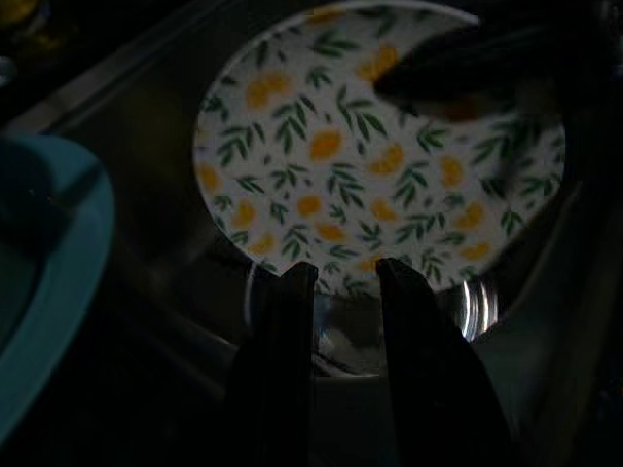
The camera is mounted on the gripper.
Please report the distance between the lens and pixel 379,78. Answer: 20.0 centimeters
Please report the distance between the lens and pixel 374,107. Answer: 21.2 centimeters
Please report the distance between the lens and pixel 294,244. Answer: 27.5 centimeters
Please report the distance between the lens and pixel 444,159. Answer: 22.3 centimeters
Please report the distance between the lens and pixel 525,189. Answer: 21.6 centimeters
